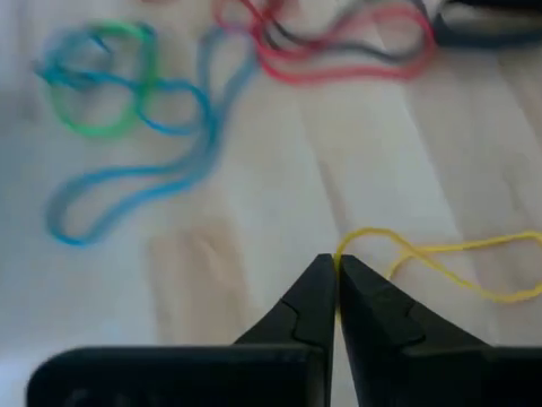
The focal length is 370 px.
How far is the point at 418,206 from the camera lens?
14.7 cm

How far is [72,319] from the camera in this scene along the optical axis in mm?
168

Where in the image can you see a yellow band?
(453, 262)

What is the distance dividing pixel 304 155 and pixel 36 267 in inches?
5.30

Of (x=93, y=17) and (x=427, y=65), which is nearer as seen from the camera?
(x=427, y=65)

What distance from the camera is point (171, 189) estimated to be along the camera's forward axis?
17.3 centimetres

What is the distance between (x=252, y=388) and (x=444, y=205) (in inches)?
5.22

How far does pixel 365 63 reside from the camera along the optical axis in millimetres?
167

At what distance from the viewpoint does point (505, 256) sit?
0.135 meters

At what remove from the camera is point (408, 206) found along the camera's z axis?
14.8 centimetres

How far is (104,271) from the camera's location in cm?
17.0

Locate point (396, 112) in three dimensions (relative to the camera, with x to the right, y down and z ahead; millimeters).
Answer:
(56, -40, 159)

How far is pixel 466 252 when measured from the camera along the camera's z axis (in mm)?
139

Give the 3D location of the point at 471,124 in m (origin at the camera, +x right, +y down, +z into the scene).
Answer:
(0.086, -0.034, 0.150)

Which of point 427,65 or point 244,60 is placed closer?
point 427,65

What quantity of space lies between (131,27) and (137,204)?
9.6 cm

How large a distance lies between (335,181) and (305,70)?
2.24 inches
